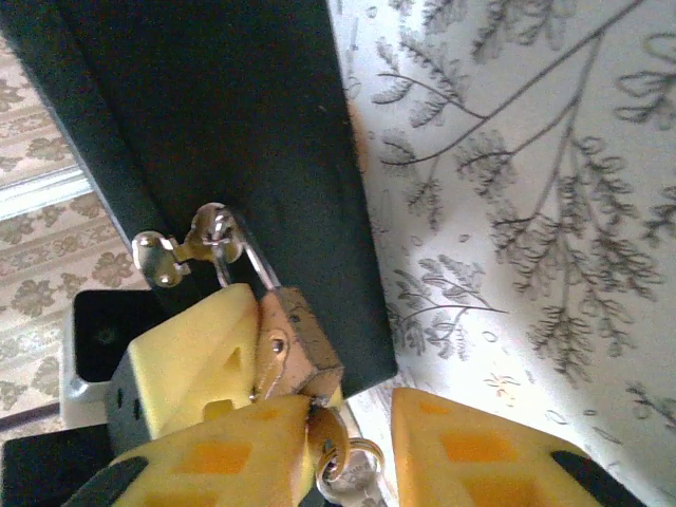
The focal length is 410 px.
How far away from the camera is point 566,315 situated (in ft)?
0.247

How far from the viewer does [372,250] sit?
0.566 ft

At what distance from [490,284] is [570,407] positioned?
0.030 metres

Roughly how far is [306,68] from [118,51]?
2.11 inches

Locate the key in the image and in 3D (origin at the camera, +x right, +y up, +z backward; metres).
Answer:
(327, 428), at (-0.003, -0.045, -0.106)

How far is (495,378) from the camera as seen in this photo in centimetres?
11.2

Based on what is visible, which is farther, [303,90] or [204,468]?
[303,90]

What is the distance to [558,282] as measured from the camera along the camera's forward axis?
74 millimetres

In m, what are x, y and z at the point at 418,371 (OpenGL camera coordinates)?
(0.034, -0.052, -0.181)

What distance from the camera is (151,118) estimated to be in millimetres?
117

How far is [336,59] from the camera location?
0.437 feet

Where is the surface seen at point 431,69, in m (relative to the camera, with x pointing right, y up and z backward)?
(0.019, 0.039, -0.087)

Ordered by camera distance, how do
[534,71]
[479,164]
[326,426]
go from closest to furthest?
[534,71]
[479,164]
[326,426]

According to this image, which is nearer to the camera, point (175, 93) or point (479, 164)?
point (479, 164)

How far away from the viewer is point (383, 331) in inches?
7.74

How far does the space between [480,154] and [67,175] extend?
853 millimetres

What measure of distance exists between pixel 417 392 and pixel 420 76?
69 mm

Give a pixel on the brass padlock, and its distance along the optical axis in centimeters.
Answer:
(300, 354), 10.0 centimeters

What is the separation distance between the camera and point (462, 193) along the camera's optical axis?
0.094 meters
